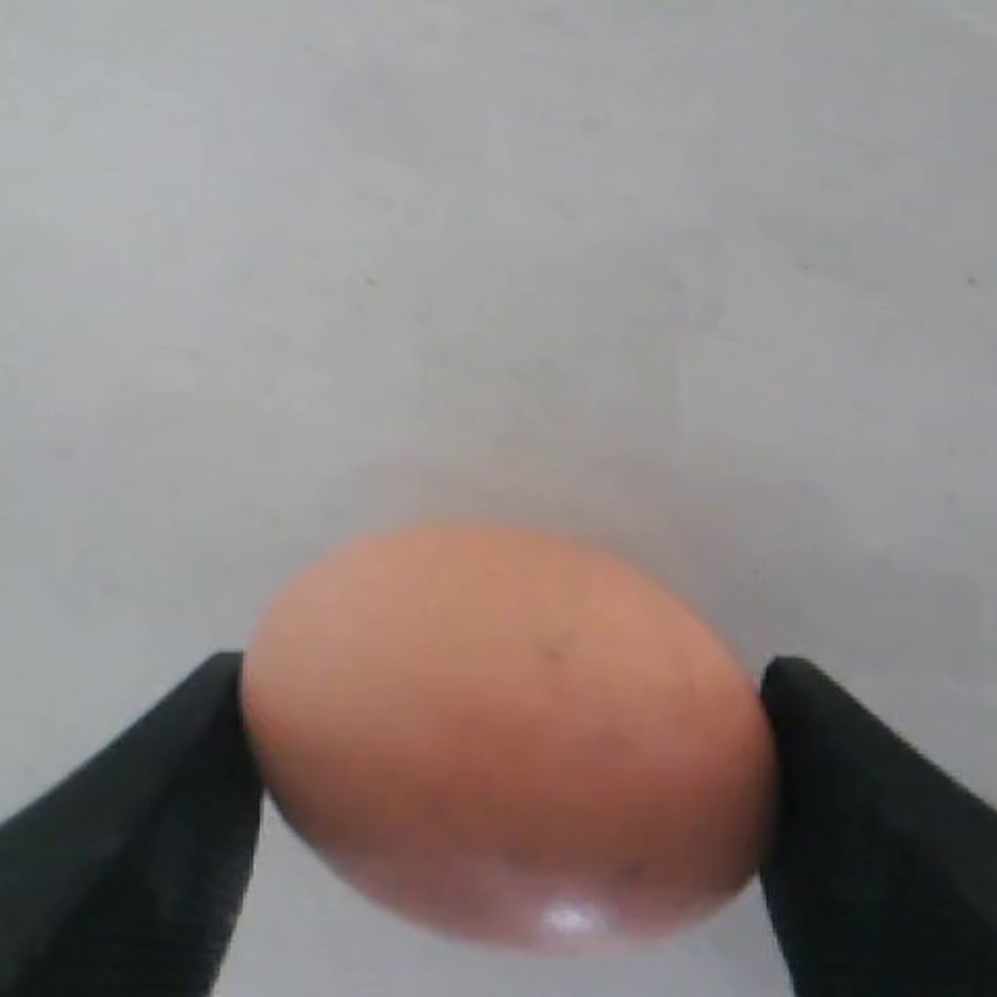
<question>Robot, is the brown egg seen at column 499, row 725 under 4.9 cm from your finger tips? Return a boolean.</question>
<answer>True</answer>
